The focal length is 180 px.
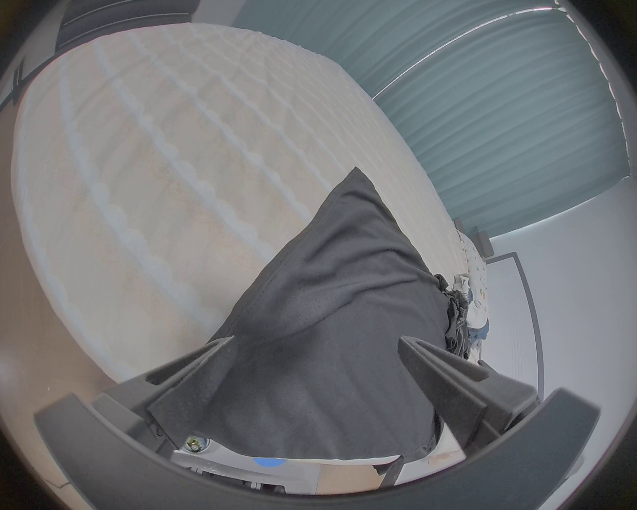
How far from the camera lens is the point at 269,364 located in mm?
127

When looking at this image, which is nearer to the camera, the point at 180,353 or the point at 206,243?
the point at 180,353

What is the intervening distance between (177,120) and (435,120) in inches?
63.45

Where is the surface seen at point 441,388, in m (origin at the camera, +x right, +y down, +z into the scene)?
(0.046, 0.049, 0.047)

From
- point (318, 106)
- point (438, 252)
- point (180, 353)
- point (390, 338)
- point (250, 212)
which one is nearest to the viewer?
point (180, 353)

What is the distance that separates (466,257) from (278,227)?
1389 millimetres

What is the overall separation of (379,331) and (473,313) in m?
0.56

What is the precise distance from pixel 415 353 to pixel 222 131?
0.26 metres

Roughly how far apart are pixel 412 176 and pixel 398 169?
0.17m

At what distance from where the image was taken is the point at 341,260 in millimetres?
215

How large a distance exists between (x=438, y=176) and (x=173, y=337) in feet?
5.88

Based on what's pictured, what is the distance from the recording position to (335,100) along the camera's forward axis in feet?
1.36

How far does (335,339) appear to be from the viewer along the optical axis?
178mm

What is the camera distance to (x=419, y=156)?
1231mm

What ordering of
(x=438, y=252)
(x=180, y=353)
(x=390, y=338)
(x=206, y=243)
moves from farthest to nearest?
1. (x=438, y=252)
2. (x=390, y=338)
3. (x=206, y=243)
4. (x=180, y=353)

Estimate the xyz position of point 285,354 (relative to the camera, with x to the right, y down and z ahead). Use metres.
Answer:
(-0.028, 0.085, 0.138)

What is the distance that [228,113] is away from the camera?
17.3 centimetres

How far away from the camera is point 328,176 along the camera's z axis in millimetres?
262

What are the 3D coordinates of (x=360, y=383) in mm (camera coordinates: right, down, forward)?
(51, 156, 182)

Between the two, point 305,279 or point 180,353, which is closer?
point 180,353

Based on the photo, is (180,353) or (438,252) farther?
(438,252)

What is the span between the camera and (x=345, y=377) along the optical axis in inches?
6.73

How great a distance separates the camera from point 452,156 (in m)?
1.10
